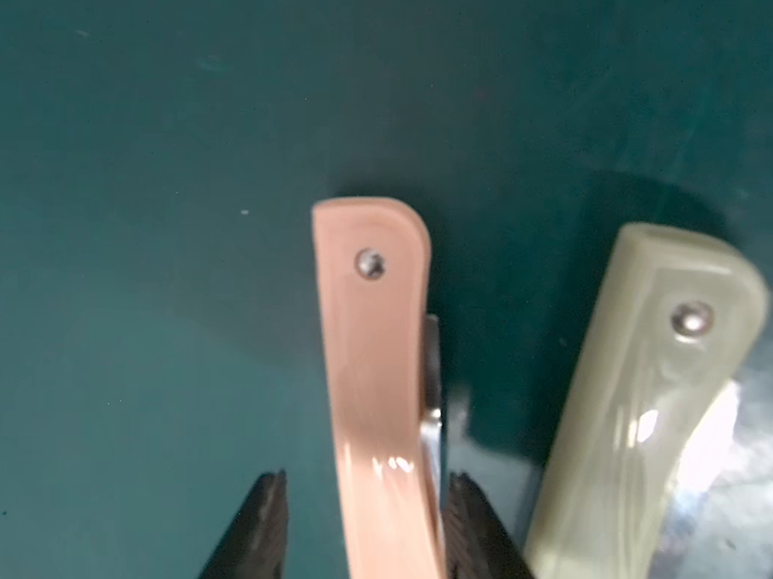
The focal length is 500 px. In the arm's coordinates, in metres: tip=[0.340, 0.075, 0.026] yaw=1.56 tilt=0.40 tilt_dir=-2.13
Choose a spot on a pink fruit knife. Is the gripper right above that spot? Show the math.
Pink fruit knife: pixel (383, 451)
Spot straight below the gripper: (380, 490)
Gap right in the picture: about 0.001 m
Gap up in the picture: about 0.009 m
Picture right, in the arm's axes = (cos(yaw), sin(yaw)) = (cos(1.56), sin(1.56)) = (0.011, 1.000)
Picture up, in the arm's axes = (-sin(yaw), cos(yaw)) = (-1.000, 0.011)
Move = gap right * picture right + gap up * picture up = 0.001 * (0.011, 1.000) + 0.009 * (-1.000, 0.011) = (-0.009, 0.001) m
New position = tip + move = (0.340, 0.075) + (-0.009, 0.001) = (0.331, 0.076) m
Length of the move = sqrt((-0.009)^2 + 0.001^2) = 0.009 m
Lined up (within 0.02 m)? 0.009 < 0.02, so yes
